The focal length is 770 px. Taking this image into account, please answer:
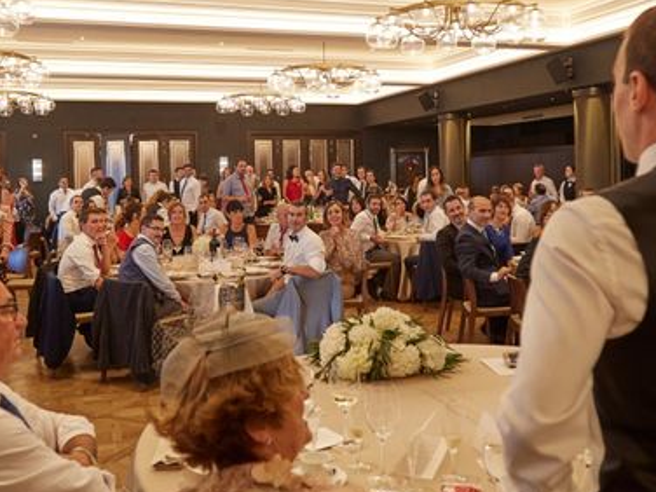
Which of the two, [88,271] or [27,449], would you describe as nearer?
[27,449]

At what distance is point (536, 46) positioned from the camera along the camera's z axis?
34.2ft

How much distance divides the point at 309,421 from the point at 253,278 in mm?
4452

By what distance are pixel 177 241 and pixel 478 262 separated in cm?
313

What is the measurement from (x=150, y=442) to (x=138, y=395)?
3.74m

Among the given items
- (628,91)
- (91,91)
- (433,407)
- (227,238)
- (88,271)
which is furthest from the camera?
(91,91)

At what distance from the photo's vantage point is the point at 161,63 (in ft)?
43.2

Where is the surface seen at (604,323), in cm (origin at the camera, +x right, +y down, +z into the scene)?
(36, 10, 102)

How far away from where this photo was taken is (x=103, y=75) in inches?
512

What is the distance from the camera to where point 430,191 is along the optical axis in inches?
408

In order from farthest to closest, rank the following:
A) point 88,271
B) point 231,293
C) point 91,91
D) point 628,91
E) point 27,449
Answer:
1. point 91,91
2. point 88,271
3. point 231,293
4. point 27,449
5. point 628,91

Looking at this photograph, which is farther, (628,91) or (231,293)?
(231,293)

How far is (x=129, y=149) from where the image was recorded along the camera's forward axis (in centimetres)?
1671

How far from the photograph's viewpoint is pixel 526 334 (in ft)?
3.56

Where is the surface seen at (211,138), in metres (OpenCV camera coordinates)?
(-2.65, -2.46, 17.35)

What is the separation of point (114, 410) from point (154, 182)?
8.52 m

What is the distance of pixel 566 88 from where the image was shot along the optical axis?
36.1 ft

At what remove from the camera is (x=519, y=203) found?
10399 millimetres

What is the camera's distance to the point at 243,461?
1.23 meters

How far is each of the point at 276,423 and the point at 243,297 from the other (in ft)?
14.9

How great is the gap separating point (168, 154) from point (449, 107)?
651 cm

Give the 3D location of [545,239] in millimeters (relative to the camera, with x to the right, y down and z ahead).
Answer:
(301, -9, 1066)

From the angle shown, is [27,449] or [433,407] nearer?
[27,449]
